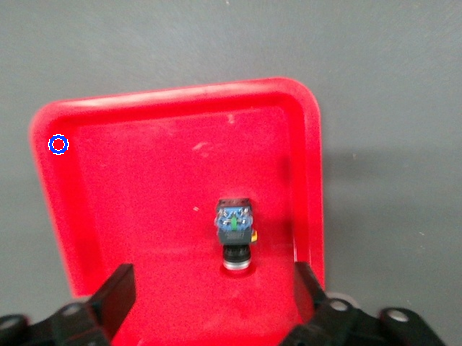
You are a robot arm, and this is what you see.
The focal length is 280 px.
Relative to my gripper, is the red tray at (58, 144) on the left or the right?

Left

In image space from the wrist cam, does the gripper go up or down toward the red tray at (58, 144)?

Up

